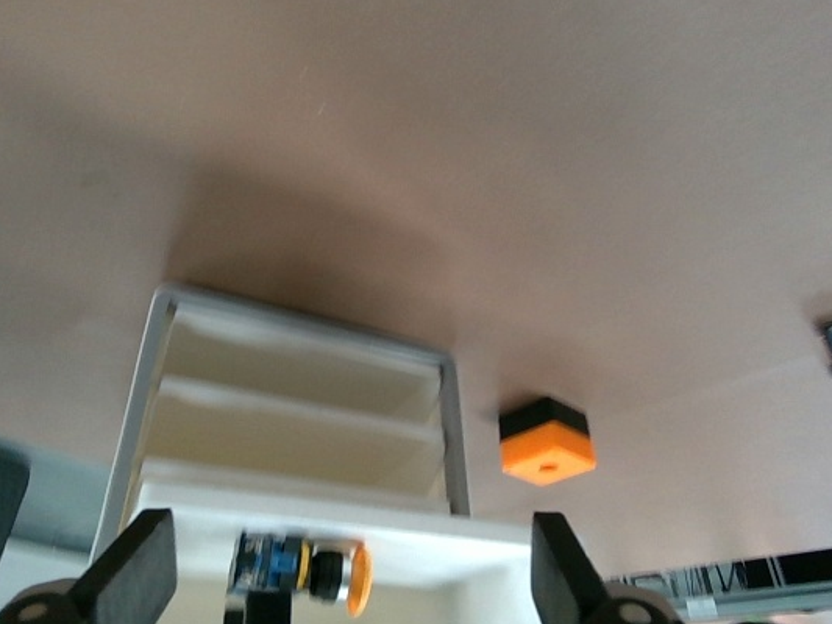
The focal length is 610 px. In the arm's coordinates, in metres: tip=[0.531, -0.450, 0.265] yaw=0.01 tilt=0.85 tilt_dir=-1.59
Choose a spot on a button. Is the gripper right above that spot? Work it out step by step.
Button: at (303, 571)
Spot straight below the gripper: (379, 23)
Offset right in the picture ≈ -0.047 m
Offset up in the picture ≈ -0.229 m
Picture right, in the arm's axes = (cos(yaw), sin(yaw)) = (cos(0.01), sin(0.01)) = (1.000, 0.010)
Picture up, in the arm's axes = (-sin(yaw), cos(yaw)) = (-0.010, 1.000)
Move = offset right × picture right + offset up × picture up = -0.047 × (1.000, 0.010) + (-0.229) × (-0.010, 1.000) = (-0.045, -0.229) m
New position = tip + move = (0.531, -0.450) + (-0.045, -0.229) = (0.486, -0.679) m
Distance to move = √((-0.045)² + (-0.229)²) = 0.233 m
Lined up (within 0.02 m)? 0.233 ≥ 0.02, so no
